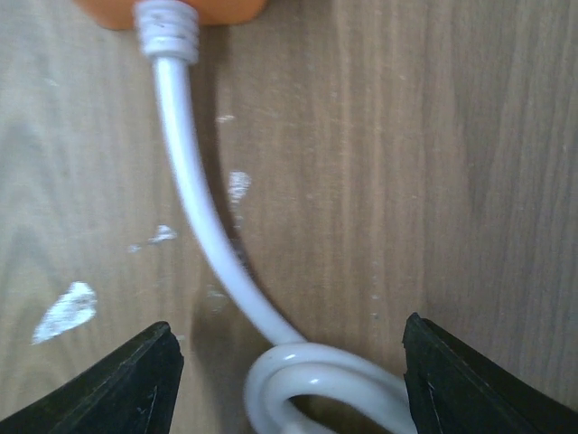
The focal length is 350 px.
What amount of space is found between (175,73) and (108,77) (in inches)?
0.87

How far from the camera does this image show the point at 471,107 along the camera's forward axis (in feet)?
0.338

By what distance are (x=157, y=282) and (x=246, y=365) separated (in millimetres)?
37

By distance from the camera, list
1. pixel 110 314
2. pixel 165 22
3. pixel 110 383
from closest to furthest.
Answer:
1. pixel 110 383
2. pixel 165 22
3. pixel 110 314

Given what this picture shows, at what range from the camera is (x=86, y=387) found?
5.9 centimetres

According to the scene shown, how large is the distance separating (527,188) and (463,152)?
0.024 m

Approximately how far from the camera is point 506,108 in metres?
0.104

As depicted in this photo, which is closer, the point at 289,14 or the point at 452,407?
the point at 452,407

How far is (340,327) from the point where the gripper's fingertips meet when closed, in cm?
2.1

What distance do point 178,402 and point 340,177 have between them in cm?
8.5

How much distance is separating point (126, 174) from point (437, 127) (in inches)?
3.54

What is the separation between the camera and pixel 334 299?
4.26 inches

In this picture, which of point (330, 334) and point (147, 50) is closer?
point (147, 50)

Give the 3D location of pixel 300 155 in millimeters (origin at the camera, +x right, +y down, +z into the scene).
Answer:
(3, -18, 101)

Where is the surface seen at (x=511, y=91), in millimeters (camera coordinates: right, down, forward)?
(65, -37, 103)

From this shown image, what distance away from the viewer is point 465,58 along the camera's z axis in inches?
3.97

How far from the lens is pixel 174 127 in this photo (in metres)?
0.089

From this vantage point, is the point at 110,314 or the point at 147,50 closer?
the point at 147,50

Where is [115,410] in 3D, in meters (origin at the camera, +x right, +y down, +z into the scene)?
(-0.031, 0.034, 0.062)

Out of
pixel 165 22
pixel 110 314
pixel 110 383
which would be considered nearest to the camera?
pixel 110 383

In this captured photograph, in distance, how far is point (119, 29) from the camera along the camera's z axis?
93 mm

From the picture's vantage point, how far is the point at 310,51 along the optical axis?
0.319ft

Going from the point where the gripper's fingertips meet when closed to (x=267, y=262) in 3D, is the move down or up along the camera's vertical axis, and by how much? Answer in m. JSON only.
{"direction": "up", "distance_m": 0.020}

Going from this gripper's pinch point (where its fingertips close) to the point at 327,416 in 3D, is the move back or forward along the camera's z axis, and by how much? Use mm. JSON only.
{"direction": "forward", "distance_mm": 17}

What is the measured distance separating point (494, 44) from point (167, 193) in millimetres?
103

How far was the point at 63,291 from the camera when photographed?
101mm

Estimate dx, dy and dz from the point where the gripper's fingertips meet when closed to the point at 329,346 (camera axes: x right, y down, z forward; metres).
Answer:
(0.011, 0.005, 0.009)
